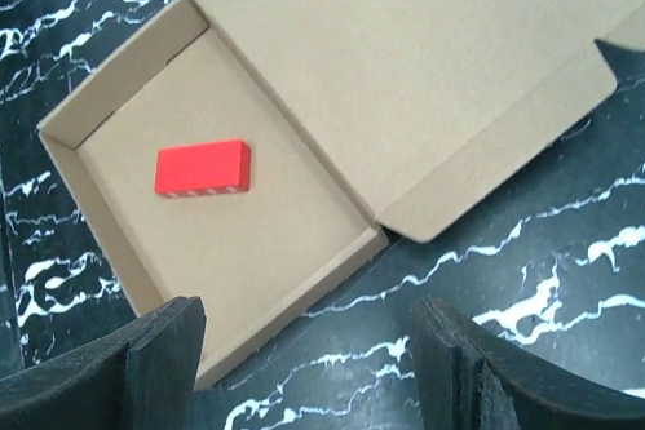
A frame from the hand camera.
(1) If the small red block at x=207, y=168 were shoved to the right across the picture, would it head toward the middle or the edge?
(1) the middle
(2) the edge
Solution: 1
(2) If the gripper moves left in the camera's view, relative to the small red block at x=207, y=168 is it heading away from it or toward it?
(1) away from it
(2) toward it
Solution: 2
